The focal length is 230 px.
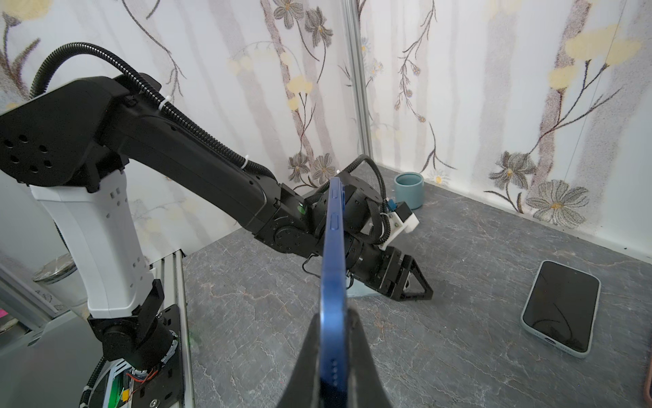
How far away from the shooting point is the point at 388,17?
26.06 inches

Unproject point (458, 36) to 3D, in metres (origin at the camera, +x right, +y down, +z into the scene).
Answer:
(0.291, -0.348, 0.541)

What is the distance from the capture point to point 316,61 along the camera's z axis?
0.742 metres

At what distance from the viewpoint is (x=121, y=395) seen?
1.231ft

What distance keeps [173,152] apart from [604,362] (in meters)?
0.577

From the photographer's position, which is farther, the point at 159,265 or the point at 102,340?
the point at 159,265

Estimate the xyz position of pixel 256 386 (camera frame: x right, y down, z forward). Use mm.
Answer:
(-121, 275, 355)

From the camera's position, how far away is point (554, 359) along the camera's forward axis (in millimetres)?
310

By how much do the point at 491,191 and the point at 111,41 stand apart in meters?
0.943

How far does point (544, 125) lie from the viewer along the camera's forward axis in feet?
1.567

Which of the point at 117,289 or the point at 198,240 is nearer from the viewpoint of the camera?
the point at 117,289

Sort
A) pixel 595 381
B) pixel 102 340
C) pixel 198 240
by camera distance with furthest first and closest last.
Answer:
1. pixel 198 240
2. pixel 102 340
3. pixel 595 381

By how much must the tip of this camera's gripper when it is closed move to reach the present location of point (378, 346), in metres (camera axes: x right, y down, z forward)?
(0.071, 0.174, 0.272)

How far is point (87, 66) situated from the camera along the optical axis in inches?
18.63

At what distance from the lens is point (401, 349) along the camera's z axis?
35.7 cm

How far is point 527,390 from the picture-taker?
0.952 ft

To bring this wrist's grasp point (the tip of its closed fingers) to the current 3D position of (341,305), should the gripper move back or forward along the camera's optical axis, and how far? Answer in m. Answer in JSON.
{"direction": "back", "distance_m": 0.023}

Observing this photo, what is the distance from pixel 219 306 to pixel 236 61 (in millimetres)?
577

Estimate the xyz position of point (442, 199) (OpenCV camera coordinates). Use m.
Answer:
(0.298, 0.011, 0.638)

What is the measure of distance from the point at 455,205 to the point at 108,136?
66.6 centimetres

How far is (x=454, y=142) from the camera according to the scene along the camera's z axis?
0.652 metres

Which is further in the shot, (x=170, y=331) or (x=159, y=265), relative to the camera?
(x=159, y=265)

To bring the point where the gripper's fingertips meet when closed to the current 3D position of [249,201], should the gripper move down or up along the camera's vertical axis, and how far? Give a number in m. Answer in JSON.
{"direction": "up", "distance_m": 0.043}

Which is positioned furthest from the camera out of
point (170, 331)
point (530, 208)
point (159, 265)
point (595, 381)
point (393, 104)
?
point (393, 104)

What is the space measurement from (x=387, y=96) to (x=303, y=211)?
1.975ft

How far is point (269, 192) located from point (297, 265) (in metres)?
0.294

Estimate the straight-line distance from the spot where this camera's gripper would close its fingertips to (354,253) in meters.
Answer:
0.258
